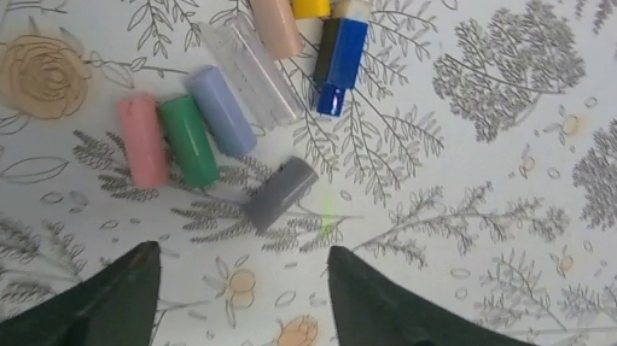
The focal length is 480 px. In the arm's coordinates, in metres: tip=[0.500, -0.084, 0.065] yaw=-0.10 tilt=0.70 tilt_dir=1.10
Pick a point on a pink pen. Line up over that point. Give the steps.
Pink pen: at (143, 134)
Where the gripper would land: (218, 226)
Gap right in the image ≈ -0.028 m
Gap up in the image ≈ 0.037 m
Image right, in the arm's axes = (cos(yaw), sin(yaw)) = (cos(-0.10), sin(-0.10)) = (0.995, -0.100)
Image up, in the arm's axes = (-sin(yaw), cos(yaw)) = (0.100, 0.995)
Move = gap right × image right + gap up × image up = -0.028 × (0.995, -0.100) + 0.037 × (0.100, 0.995) = (-0.024, 0.040) m
Target = tip + move = (0.500, -0.084) + (-0.024, 0.040) = (0.476, -0.044) m
Length of the move = √((-0.024)² + 0.040²) = 0.047 m
Lined up already (within 0.02 m)? 0.047 ≥ 0.02, so no
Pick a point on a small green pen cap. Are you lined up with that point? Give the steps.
Small green pen cap: at (182, 122)
Where the gripper would land: (218, 226)
Gap right in the image ≈ -0.015 m
Gap up in the image ≈ 0.041 m
Image right, in the arm's axes = (cos(yaw), sin(yaw)) = (cos(-0.10), sin(-0.10)) = (0.995, -0.100)
Image up, in the arm's axes = (-sin(yaw), cos(yaw)) = (0.100, 0.995)
Move = gap right × image right + gap up × image up = -0.015 × (0.995, -0.100) + 0.041 × (0.100, 0.995) = (-0.011, 0.042) m
Target = tip + move = (0.500, -0.084) + (-0.011, 0.042) = (0.489, -0.042) m
Length of the move = √((-0.011)² + 0.042²) = 0.043 m
Lined up (within 0.02 m)? 0.043 ≥ 0.02, so no
